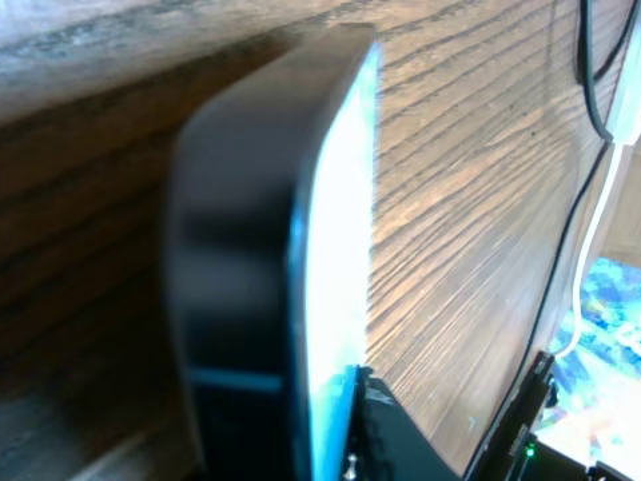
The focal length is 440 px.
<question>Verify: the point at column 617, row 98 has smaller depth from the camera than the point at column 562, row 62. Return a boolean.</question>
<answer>False</answer>
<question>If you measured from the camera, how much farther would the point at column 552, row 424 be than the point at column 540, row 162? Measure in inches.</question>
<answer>34.7 inches</answer>
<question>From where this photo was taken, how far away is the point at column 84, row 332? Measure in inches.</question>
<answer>2.7 inches</answer>
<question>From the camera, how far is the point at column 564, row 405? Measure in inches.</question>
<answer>42.8 inches</answer>
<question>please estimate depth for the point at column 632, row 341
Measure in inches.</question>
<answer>35.2 inches</answer>
